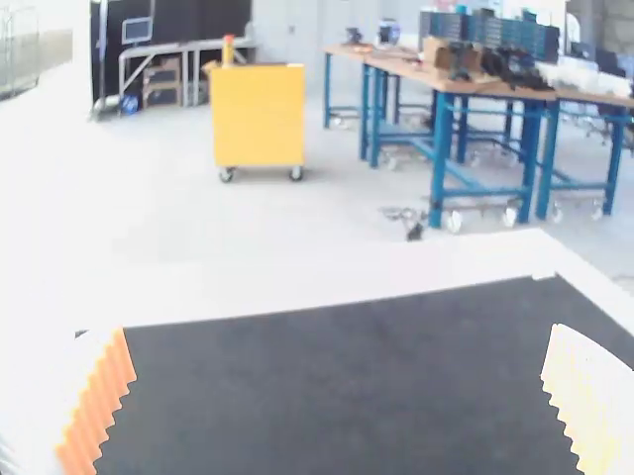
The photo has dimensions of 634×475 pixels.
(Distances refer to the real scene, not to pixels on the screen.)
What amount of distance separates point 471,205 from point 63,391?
134.35 inches

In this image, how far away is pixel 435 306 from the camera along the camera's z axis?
3.241 feet

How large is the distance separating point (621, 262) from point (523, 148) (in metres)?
1.38

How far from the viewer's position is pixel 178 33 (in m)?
5.88

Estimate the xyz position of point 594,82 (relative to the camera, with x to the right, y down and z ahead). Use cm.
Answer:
(168.5, -109.7, 311.9)

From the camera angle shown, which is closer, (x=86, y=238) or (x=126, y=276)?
(x=126, y=276)

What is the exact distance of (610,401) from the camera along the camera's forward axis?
95 mm

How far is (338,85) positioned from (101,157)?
2779 mm

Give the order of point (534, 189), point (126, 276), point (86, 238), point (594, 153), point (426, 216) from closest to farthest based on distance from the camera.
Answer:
1. point (126, 276)
2. point (86, 238)
3. point (426, 216)
4. point (534, 189)
5. point (594, 153)

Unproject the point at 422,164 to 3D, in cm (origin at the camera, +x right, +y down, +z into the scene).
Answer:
(63.6, -65.1, 424.4)

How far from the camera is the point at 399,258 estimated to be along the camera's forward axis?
1.17 m

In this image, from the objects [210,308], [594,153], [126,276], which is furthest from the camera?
[594,153]

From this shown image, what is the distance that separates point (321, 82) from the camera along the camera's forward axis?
6.27 m

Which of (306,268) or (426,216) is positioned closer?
(306,268)

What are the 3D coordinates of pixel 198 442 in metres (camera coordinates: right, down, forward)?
(-0.186, 0.254, 0.647)

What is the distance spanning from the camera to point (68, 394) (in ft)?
0.31

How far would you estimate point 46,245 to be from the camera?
2742mm

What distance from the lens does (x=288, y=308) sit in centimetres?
96.9

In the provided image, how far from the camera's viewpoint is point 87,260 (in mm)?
2600

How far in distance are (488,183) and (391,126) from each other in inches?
56.29

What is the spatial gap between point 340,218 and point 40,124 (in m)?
4.51

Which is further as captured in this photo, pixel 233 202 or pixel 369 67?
pixel 369 67

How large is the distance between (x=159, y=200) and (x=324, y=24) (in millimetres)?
3718
